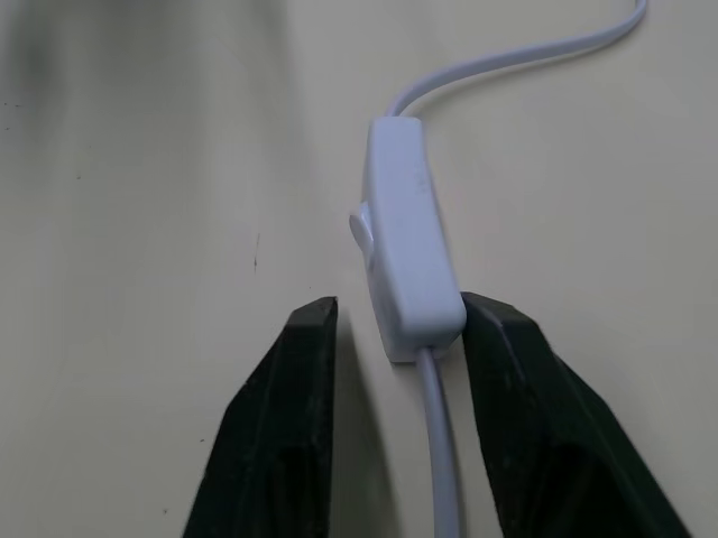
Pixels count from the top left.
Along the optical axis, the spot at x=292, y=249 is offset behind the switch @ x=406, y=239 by 29 mm.
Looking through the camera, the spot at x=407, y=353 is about 95 mm away.
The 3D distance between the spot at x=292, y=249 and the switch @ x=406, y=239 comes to 41 mm.
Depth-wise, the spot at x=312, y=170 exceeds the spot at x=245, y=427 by 74 mm.
